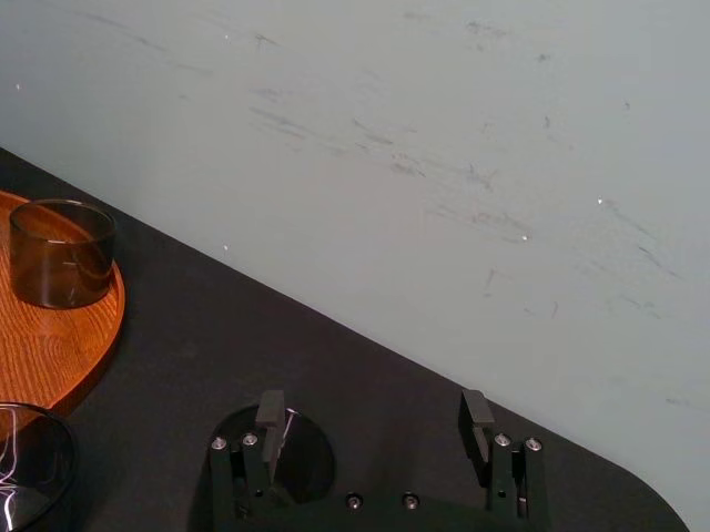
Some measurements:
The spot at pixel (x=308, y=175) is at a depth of 412 millimeters.
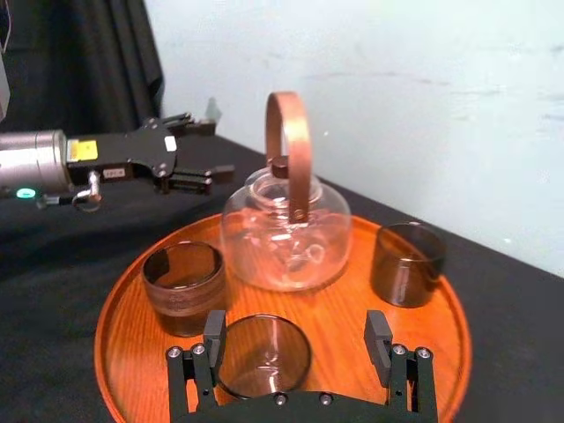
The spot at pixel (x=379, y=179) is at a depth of 523 millimeters.
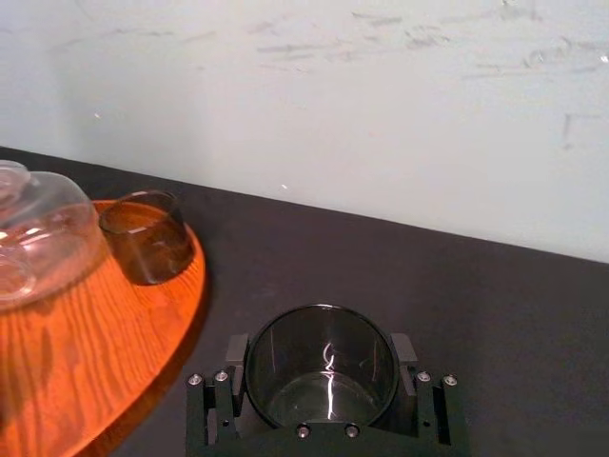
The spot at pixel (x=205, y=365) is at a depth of 258 millimeters.
